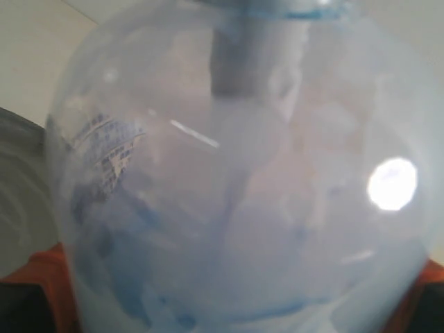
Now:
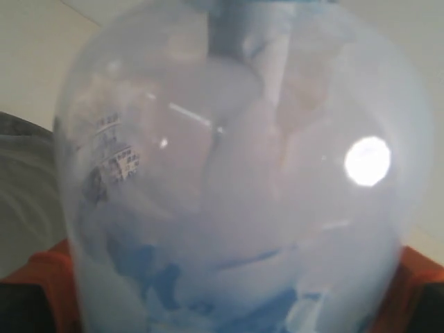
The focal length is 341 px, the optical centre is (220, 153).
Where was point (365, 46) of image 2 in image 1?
[346, 38]
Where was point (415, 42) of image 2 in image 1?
[395, 35]
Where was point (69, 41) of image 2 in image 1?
[45, 26]
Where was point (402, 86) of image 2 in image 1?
[381, 79]
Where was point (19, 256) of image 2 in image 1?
out of view
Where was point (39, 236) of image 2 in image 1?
[9, 226]
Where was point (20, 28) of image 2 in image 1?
out of view
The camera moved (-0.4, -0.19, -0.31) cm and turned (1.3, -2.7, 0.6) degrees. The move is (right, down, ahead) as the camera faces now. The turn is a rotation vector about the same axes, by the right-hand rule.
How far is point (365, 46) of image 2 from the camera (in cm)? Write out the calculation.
Match in image 1: (346, 38)
Lens distortion: small
Corrected for the turn = (346, 38) rotated by (-1.3, 2.7, -0.6) degrees = (362, 43)
Parallax in x = 362 - 365 = -3 px, too small to triangulate
Depth ≈ 39.9 cm
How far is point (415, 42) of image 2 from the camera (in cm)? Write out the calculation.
Match in image 1: (395, 35)
Lens distortion: small
Corrected for the turn = (395, 35) rotated by (-1.3, 2.7, -0.6) degrees = (413, 39)
Parallax in y = 39 - 42 = -3 px, too small to triangulate
Depth ≈ 39.7 cm
